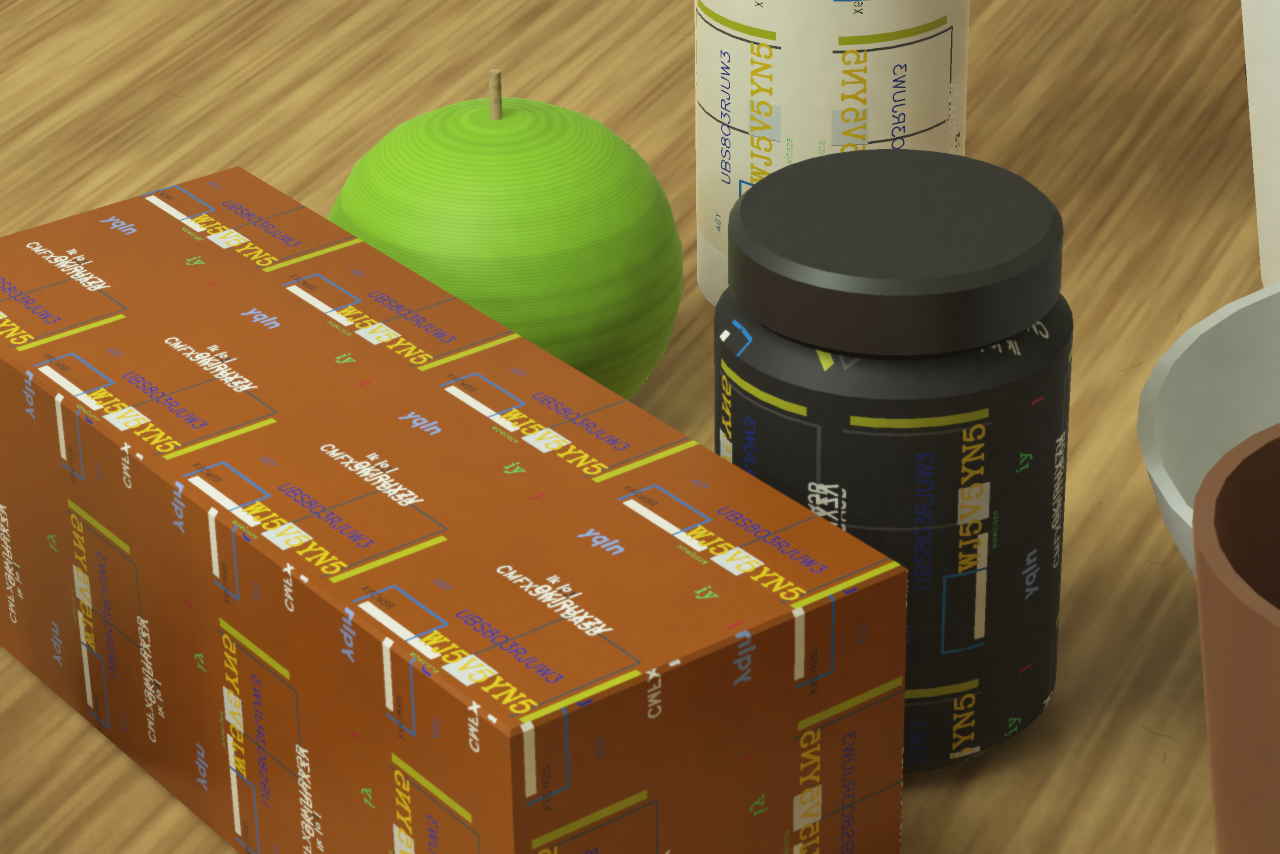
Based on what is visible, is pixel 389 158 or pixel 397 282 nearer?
pixel 397 282

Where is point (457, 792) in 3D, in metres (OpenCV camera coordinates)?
(-0.028, 0.055, 0.523)

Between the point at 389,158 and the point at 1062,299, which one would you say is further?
the point at 389,158

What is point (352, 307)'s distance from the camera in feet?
2.063

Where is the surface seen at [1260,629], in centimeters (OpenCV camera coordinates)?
(8.4, 2.7, 46.6)

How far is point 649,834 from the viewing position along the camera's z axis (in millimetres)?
531

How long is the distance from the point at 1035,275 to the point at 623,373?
0.144m

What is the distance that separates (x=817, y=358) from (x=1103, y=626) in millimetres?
111

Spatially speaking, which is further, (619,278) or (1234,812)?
(619,278)

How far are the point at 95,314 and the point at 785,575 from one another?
15.5 cm

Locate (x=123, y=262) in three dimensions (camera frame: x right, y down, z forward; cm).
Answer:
(-9.7, -3.1, 64.7)

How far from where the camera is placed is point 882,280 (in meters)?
0.568

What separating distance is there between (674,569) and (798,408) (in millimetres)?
49

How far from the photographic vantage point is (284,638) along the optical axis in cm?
55.6

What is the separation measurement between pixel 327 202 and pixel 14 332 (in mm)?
220

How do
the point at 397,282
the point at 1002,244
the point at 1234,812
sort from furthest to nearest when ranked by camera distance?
the point at 397,282 > the point at 1002,244 > the point at 1234,812

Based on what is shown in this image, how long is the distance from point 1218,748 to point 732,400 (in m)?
0.131

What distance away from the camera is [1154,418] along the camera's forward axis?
62.1 cm

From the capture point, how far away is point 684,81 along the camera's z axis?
0.899 metres

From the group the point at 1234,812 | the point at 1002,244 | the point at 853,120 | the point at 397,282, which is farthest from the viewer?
the point at 853,120

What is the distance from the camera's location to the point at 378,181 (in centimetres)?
69.7

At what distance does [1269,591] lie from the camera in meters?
0.516

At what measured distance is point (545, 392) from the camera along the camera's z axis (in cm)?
59.8
